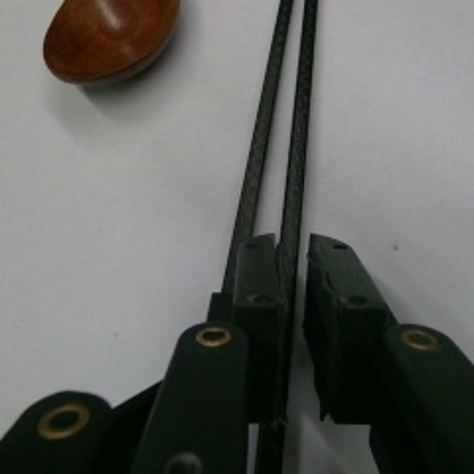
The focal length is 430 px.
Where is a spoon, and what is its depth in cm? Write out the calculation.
Position in the image: (109, 36)
Edges: (44, 42), (166, 42)
Size in the image = 166 - 44 = 122 px
Physical size ≈ 4.0 cm
Depth = focal length * physical size / size in the image = 430 * 4.0 / 122 = 14.1 cm
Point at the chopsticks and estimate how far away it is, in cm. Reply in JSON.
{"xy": [265, 119], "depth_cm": 13.1}
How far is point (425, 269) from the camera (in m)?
0.11
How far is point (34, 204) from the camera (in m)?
0.13
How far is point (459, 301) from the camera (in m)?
0.11
